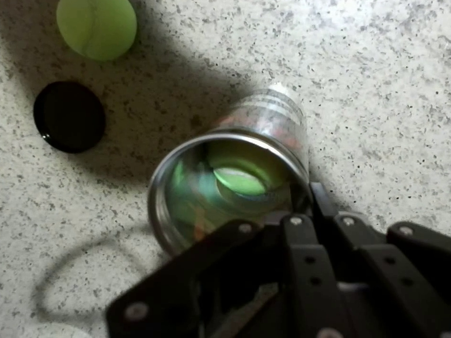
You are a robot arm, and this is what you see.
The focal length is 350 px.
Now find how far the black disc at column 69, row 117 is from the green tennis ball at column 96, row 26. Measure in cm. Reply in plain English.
Looks like 12.1 centimetres.
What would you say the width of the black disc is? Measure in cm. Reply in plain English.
I'd say 7.8 centimetres.
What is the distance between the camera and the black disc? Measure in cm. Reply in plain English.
It's about 37.6 centimetres away.
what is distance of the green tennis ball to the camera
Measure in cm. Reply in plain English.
The camera is 29.6 centimetres from the green tennis ball.
